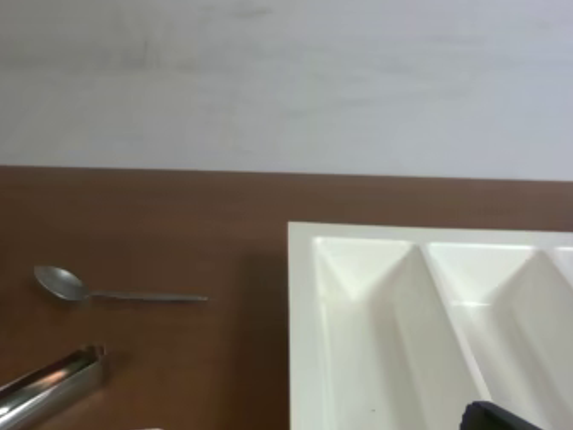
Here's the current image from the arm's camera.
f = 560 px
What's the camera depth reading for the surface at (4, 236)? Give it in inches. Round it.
Approx. 19in.
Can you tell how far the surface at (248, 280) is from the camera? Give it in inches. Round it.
Approx. 17in.
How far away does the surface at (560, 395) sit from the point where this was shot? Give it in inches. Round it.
Approx. 14in.
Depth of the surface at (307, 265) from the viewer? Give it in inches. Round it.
Approx. 15in.
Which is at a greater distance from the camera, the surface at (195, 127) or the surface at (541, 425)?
The surface at (195, 127).
